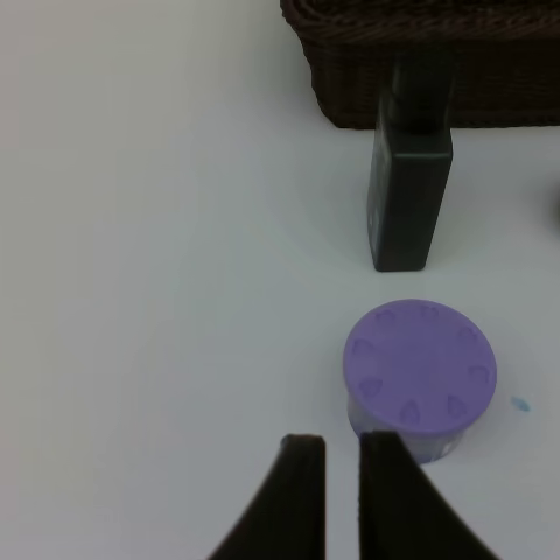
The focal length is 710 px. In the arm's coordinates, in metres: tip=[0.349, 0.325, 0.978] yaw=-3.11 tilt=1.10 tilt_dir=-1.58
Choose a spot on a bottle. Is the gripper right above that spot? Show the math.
Bottle: pixel (412, 162)
Going straight down, the gripper lands: below the picture
Gap right in the picture ≈ 0.055 m
Gap up in the picture ≈ 0.228 m
Picture right, in the arm's axes = (cos(yaw), sin(yaw)) = (cos(-3.11), sin(-3.11)) = (-1.000, -0.032)
Picture up, in the arm's axes = (-sin(yaw), cos(yaw)) = (0.032, -1.000)
Move = gap right × picture right + gap up × picture up = 0.055 × (-1.000, -0.032) + 0.228 × (0.032, -1.000) = (-0.048, -0.230) m
New position = tip + move = (0.349, 0.325) + (-0.048, -0.230) = (0.301, 0.095) m
Length of the move = √((-0.048)² + (-0.230)²) = 0.235 m
Lined up (within 0.02 m)? 0.235 ≥ 0.02, so no
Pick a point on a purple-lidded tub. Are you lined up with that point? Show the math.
Purple-lidded tub: pixel (419, 364)
Going straight down, the gripper lands: below the picture
Gap right in the picture ≈ 0.058 m
Gap up in the picture ≈ 0.137 m
Picture right, in the arm's axes = (cos(yaw), sin(yaw)) = (cos(-3.11), sin(-3.11)) = (-1.000, -0.032)
Picture up, in the arm's axes = (-sin(yaw), cos(yaw)) = (0.032, -1.000)
Move = gap right × picture right + gap up × picture up = 0.058 × (-1.000, -0.032) + 0.137 × (0.032, -1.000) = (-0.054, -0.139) m
New position = tip + move = (0.349, 0.325) + (-0.054, -0.139) = (0.295, 0.186) m
Length of the move = √((-0.054)² + (-0.139)²) = 0.149 m
Lined up (within 0.02 m)? 0.149 ≥ 0.02, so no
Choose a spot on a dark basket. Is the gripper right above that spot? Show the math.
Dark basket: pixel (539, 61)
Going straight down, the gripper lands: below the picture
Gap right in the picture ≈ 0.151 m
Gap up in the picture ≈ 0.349 m
Picture right, in the arm's axes = (cos(yaw), sin(yaw)) = (cos(-3.11), sin(-3.11)) = (-1.000, -0.032)
Picture up, in the arm's axes = (-sin(yaw), cos(yaw)) = (0.032, -1.000)
Move = gap right × picture right + gap up × picture up = 0.151 × (-1.000, -0.032) + 0.349 × (0.032, -1.000) = (-0.140, -0.354) m
New position = tip + move = (0.349, 0.325) + (-0.140, -0.354) = (0.209, -0.029) m
Length of the move = √((-0.140)² + (-0.354)²) = 0.381 m
Lined up (within 0.02 m)? 0.381 ≥ 0.02, so no
